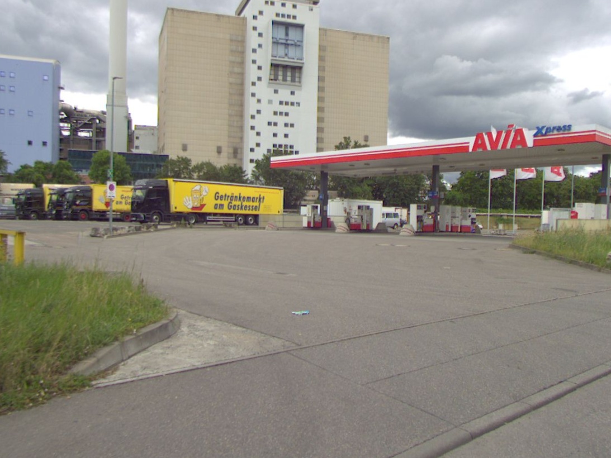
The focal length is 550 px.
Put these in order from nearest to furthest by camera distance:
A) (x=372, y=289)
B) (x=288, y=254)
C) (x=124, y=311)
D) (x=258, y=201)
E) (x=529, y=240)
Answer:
(x=124, y=311)
(x=372, y=289)
(x=288, y=254)
(x=529, y=240)
(x=258, y=201)

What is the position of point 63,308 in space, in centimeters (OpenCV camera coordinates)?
(-233, 73, 522)

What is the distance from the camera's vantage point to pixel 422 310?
851cm

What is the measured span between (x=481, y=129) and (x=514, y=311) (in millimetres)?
23650

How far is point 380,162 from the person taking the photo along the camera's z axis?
40544 mm

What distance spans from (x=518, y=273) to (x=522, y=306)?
587cm

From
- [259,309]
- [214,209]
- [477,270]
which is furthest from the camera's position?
[214,209]

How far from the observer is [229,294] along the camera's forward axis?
968cm

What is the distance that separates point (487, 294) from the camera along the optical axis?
35.3 ft

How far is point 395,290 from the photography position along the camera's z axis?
36.0ft

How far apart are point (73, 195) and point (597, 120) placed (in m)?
46.7

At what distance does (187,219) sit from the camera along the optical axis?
50.0 m

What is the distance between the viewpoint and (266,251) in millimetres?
20720

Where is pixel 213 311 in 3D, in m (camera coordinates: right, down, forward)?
(-1.31, 1.13, 7.82)

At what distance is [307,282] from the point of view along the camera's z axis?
11.9m

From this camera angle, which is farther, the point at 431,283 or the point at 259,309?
the point at 431,283

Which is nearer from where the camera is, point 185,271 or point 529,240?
point 185,271

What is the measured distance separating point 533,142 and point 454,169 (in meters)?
14.6

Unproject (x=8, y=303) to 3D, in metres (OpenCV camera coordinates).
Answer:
(-2.74, 0.66, 5.00)

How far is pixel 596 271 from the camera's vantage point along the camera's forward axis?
16.0m

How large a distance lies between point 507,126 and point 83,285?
26.4 meters

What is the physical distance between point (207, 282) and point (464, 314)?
5.43 metres

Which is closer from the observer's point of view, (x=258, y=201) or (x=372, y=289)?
(x=372, y=289)
